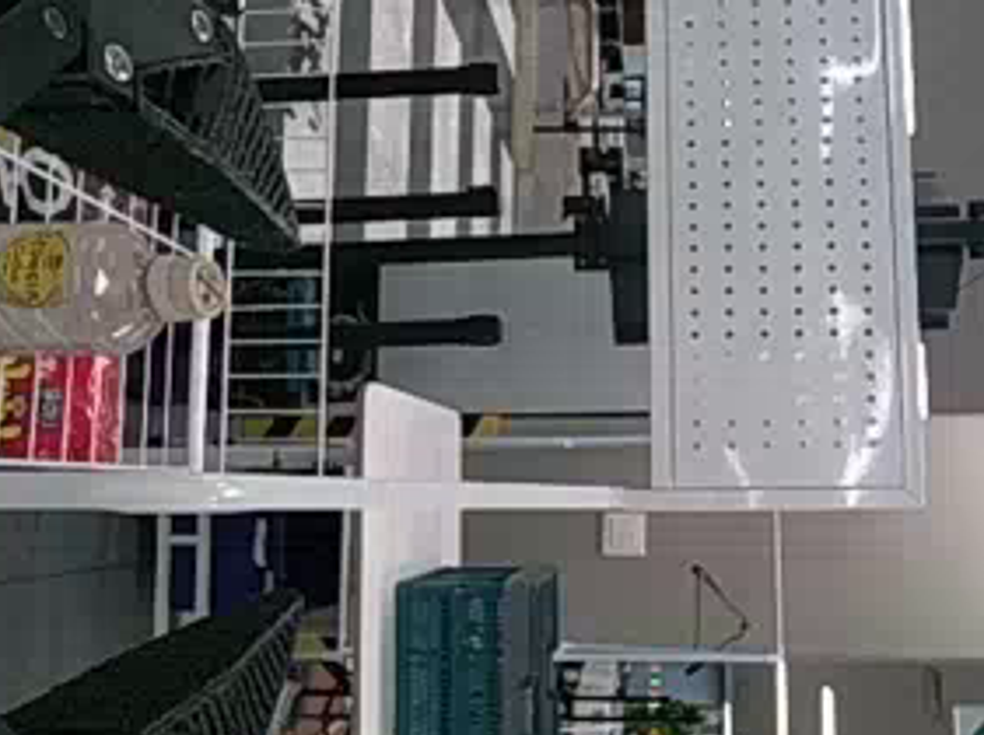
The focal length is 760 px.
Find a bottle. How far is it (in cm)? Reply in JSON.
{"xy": [68, 288], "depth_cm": 31.2}
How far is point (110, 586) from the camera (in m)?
1.634
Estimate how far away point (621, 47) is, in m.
12.499
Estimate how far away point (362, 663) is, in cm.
122.1
